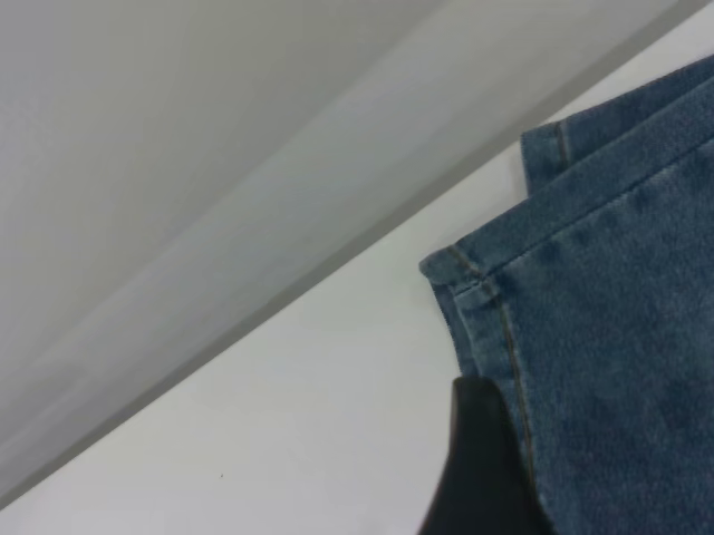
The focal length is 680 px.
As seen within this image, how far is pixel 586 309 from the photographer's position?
243 mm

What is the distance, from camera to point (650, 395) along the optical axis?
22.7 cm

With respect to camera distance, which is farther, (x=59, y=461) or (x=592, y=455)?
(x=59, y=461)

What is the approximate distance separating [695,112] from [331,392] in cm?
17.7

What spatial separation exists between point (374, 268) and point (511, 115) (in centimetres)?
8.9

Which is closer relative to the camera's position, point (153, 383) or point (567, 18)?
point (567, 18)

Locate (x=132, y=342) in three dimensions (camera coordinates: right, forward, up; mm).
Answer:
(-126, 373, -37)

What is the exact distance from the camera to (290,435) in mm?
301

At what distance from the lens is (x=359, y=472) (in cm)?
28.0

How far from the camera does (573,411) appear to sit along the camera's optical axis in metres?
0.239

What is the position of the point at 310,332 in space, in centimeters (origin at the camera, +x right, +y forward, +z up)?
(-2.4, 30.8, -2.6)

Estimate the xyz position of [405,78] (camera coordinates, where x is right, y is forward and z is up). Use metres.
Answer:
(0.018, 0.299, 0.086)

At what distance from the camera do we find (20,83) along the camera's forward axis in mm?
242

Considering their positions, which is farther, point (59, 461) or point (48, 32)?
point (59, 461)

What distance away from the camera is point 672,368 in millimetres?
227

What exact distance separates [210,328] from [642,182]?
8.60 inches

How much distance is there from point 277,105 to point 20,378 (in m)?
0.228

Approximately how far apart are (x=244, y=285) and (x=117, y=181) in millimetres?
81

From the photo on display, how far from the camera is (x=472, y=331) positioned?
26.5 centimetres

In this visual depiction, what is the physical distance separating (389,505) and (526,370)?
0.077m

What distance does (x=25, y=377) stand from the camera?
0.392 metres
